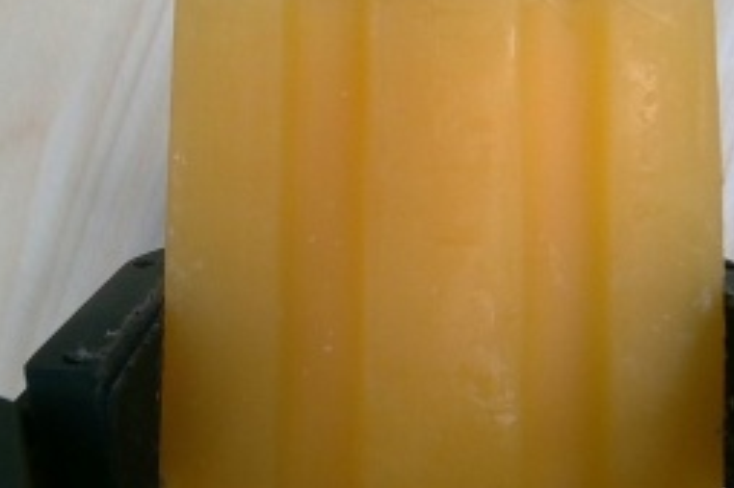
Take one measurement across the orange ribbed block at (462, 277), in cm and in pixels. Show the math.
Real size ≈ 6.6 cm
Edge pixels: (169, 277), (720, 277)
Size in the image = 720 - 169 = 551 px
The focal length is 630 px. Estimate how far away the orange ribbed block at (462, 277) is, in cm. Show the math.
Depth = focal length · real size / size in the image = 630 · 6.6 / 551 = 7.5 cm
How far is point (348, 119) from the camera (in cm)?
7.4
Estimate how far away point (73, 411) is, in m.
0.065
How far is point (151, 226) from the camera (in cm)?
14.7
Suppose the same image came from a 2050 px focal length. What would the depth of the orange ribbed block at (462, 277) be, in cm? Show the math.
Depth = focal length · real size / size in the image = 2050 · 6.6 / 551 = 24.6 cm
